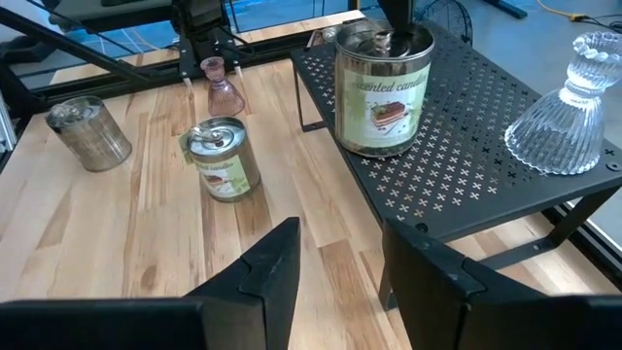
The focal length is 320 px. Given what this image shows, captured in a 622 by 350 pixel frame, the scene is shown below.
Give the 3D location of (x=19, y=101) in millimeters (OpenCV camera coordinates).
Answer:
(-561, -138, 589)

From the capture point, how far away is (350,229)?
384mm

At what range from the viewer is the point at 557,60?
211.4cm

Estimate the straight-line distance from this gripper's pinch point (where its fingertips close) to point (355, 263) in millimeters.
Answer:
260

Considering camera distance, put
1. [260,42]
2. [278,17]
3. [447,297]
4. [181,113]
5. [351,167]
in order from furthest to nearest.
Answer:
[278,17] → [260,42] → [181,113] → [351,167] → [447,297]

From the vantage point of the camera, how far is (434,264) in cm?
7.0

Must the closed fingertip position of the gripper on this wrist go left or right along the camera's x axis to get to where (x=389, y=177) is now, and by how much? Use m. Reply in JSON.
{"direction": "right", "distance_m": 0.049}

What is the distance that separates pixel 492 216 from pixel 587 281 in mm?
195

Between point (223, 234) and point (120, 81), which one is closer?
point (223, 234)

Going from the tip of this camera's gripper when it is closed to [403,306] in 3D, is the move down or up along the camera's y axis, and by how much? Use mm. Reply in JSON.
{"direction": "down", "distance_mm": 18}

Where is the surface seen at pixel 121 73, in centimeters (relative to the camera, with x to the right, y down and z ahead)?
(-37.9, -19.7, 60.6)

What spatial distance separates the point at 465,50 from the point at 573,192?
22.9cm

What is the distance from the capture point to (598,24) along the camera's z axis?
7.801 ft

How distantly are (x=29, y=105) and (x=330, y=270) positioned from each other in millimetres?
664

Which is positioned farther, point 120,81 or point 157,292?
point 120,81

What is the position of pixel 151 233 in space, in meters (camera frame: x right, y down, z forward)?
(-0.213, 0.076, 0.403)

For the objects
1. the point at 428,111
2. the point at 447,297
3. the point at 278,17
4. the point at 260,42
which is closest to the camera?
the point at 447,297

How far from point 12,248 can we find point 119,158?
17.1 centimetres

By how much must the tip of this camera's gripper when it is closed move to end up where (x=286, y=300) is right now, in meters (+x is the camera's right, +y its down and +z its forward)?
(-0.018, 0.013, -0.030)

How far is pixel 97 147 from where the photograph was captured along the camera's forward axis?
0.462 meters

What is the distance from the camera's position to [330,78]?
1.217 ft

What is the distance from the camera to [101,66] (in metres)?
0.584

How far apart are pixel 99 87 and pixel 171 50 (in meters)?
0.186

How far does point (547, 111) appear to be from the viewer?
23.9 cm

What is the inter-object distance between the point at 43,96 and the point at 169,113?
0.275m

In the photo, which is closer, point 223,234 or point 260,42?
point 223,234

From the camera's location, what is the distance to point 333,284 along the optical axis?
34.0 cm
